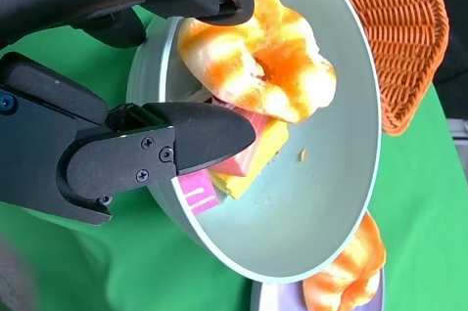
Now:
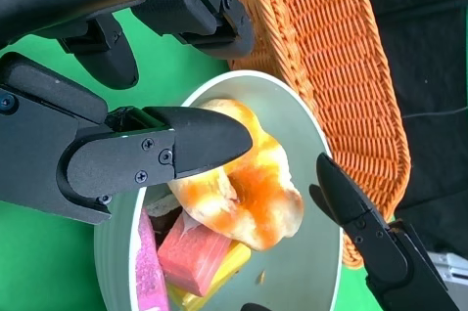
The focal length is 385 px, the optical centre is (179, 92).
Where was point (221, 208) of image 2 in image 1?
[249, 85]
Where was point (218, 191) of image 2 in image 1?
[244, 68]
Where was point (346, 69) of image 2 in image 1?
out of view
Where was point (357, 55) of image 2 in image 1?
out of view
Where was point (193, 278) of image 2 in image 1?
[233, 163]
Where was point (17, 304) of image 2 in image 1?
hidden
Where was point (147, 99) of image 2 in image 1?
out of view
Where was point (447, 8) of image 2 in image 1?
out of view
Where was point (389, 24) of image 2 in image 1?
out of view
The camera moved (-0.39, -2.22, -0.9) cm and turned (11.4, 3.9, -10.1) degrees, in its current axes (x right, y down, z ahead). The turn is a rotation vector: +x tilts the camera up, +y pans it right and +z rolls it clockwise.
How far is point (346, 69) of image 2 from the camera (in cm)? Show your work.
In image 1: out of view, so can't triangulate
Estimated depth: about 44.5 cm
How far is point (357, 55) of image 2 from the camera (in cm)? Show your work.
In image 1: out of view, so can't triangulate
Estimated depth: about 43.6 cm
